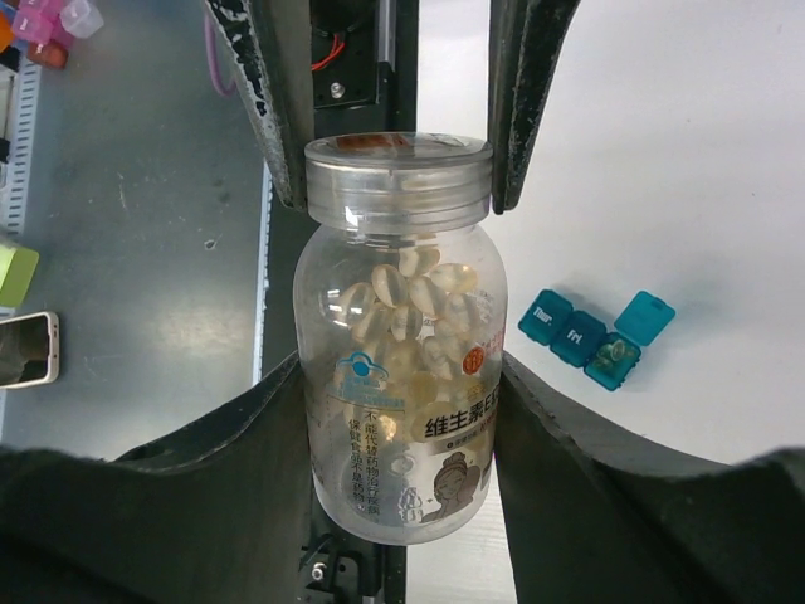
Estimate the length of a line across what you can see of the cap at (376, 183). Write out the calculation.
True size ≈ 3.6 cm
Opposite edges: (307, 183), (489, 183)
Size in pixels = 489 - 307 = 182 px
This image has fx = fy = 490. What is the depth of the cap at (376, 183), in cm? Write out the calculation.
Depth = focal length · true size / size in pixels = 490 · 3.6 / 182 = 9.7 cm
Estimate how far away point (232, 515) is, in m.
0.075
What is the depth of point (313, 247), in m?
0.104
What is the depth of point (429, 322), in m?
0.098
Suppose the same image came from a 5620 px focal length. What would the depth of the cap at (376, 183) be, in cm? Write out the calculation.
Depth = focal length · true size / size in pixels = 5620 · 3.6 / 182 = 111.2 cm
